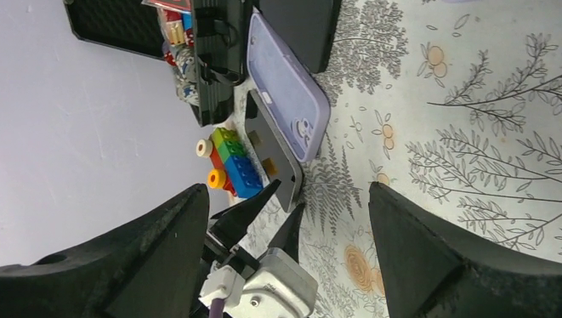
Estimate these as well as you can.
Check which of the spot at pixel (553, 3) and the spot at pixel (467, 174) is farther from the camera.
Answer: The spot at pixel (467, 174).
The spot at pixel (220, 149) from the spot at pixel (31, 74), distance? Roughly is fine.
Answer: 44 centimeters.
Now find how far the spot at pixel (35, 1) is from the spot at pixel (553, 3). Roughly is fine.
Answer: 82 centimeters.
Can you tell how far the spot at pixel (138, 262) is from the camera? Roughly is fine.
Answer: 8 centimeters.
